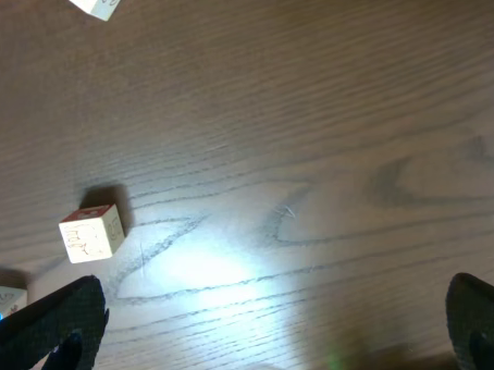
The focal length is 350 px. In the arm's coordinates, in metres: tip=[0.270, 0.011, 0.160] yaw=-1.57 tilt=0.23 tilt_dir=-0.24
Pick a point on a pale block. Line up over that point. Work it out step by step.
Pale block: pixel (90, 227)
Spot straight below the gripper: (258, 171)
Error right in the picture ≈ -0.114 m
Error up in the picture ≈ -0.032 m
Picture right, in the arm's axes = (cos(yaw), sin(yaw)) = (cos(-1.57), sin(-1.57)) = (0.001, -1.000)
Picture up, in the arm's axes = (-sin(yaw), cos(yaw)) = (1.000, 0.001)
Move = error right × picture right + error up × picture up = -0.114 × (0.001, -1.000) + (-0.032) × (1.000, 0.001) = (-0.032, 0.114) m
Goal = tip + move = (0.270, 0.011) + (-0.032, 0.114) = (0.238, 0.125) m
Length of the move = √((-0.032)² + 0.114²) = 0.118 m
Lined up before moving (within 0.02 m)? 0.118 ≥ 0.02, so no
